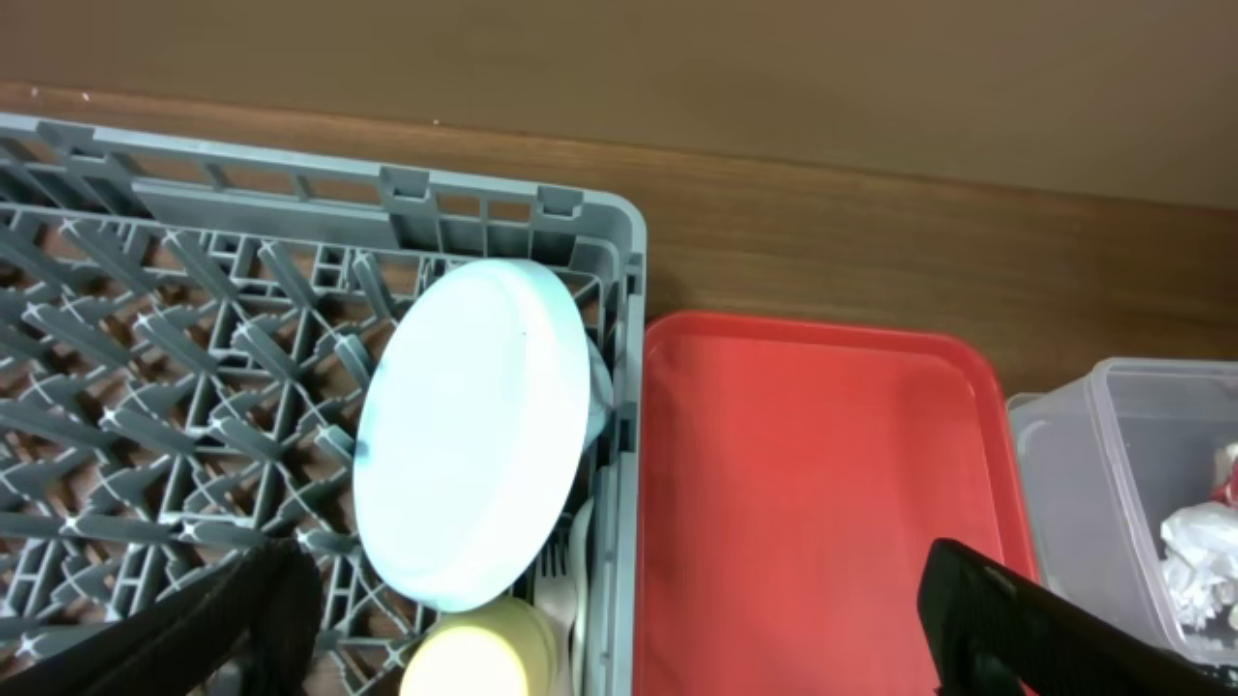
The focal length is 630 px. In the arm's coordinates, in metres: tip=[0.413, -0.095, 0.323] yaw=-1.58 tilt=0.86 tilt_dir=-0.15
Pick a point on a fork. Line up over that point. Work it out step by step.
Fork: at (561, 582)
Where the gripper would land: (536, 596)
Error right in the image ≈ 0.015 m
Error up in the image ≈ 0.007 m
Image right, in the arm's axes = (cos(yaw), sin(yaw)) = (cos(-1.58), sin(-1.58)) = (-0.009, -1.000)
Image up, in the arm's axes = (-sin(yaw), cos(yaw)) = (1.000, -0.009)
Move = error right × image right + error up × image up = 0.015 × (-0.009, -1.000) + 0.007 × (1.000, -0.009) = (0.007, -0.015) m
New position = tip + move = (0.413, -0.095) + (0.007, -0.015) = (0.420, -0.110) m
Distance to move = √(0.007² + (-0.015)²) = 0.017 m
Lined up before the move (within 0.02 m)? 0.017 < 0.02, so yes
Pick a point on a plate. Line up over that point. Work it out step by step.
Plate: at (474, 435)
Where the gripper would land: (536, 596)
Error right in the image ≈ -0.037 m
Error up in the image ≈ 0.069 m
Image right, in the arm's axes = (cos(yaw), sin(yaw)) = (cos(-1.58), sin(-1.58)) = (-0.009, -1.000)
Image up, in the arm's axes = (-sin(yaw), cos(yaw)) = (1.000, -0.009)
Move = error right × image right + error up × image up = -0.037 × (-0.009, -1.000) + 0.069 × (1.000, -0.009) = (0.069, 0.036) m
New position = tip + move = (0.413, -0.095) + (0.069, 0.036) = (0.482, -0.059) m
Distance to move = √(0.069² + 0.036²) = 0.078 m
Lined up before the move (within 0.02 m)? 0.078 ≥ 0.02, so no
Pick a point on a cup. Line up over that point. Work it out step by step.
Cup: at (482, 654)
Where the gripper would land: (536, 596)
Error right in the image ≈ -0.026 m
Error up in the image ≈ -0.026 m
Image right, in the arm's axes = (cos(yaw), sin(yaw)) = (cos(-1.58), sin(-1.58)) = (-0.009, -1.000)
Image up, in the arm's axes = (-sin(yaw), cos(yaw)) = (1.000, -0.009)
Move = error right × image right + error up × image up = -0.026 × (-0.009, -1.000) + (-0.026) × (1.000, -0.009) = (-0.026, 0.026) m
New position = tip + move = (0.413, -0.095) + (-0.026, 0.026) = (0.387, -0.069) m
Distance to move = √((-0.026)² + 0.026²) = 0.037 m
Lined up before the move (within 0.02 m)? 0.037 ≥ 0.02, so no
